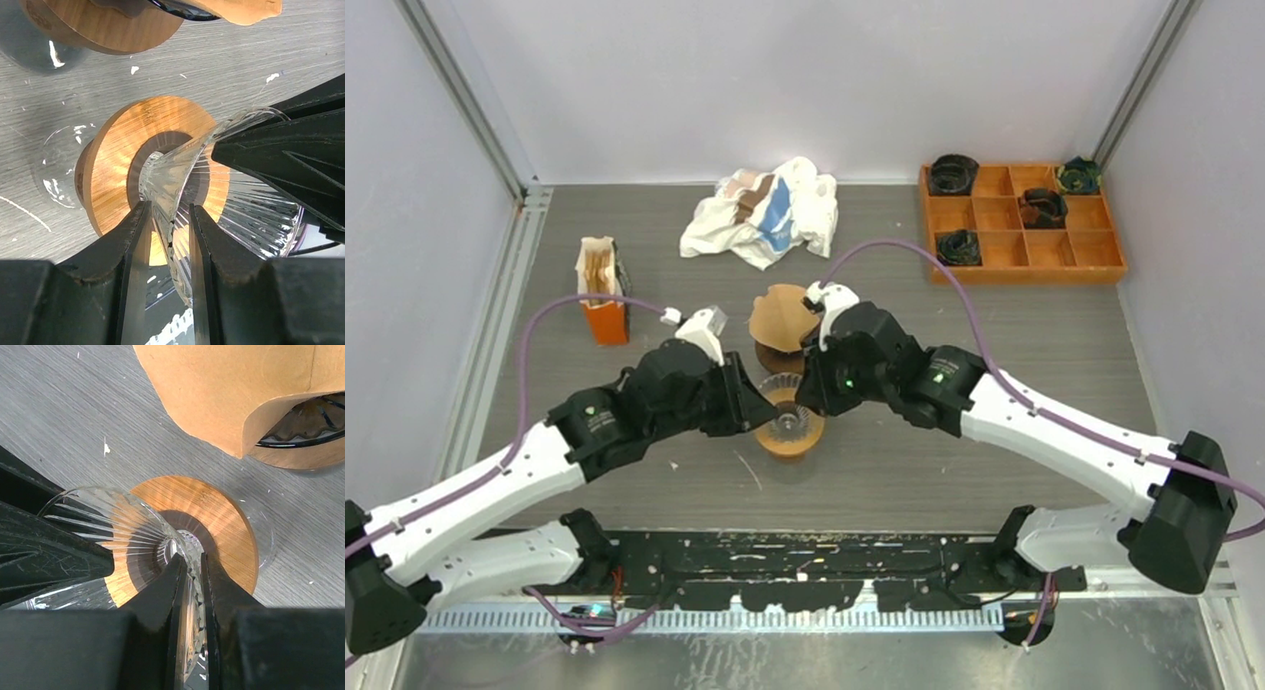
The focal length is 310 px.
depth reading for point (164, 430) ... 32.3 centimeters.
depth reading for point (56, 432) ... 38.9 centimeters.
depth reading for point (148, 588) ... 9.8 centimeters.
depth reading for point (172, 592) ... 9.2 centimeters.
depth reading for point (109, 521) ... 15.9 centimeters.
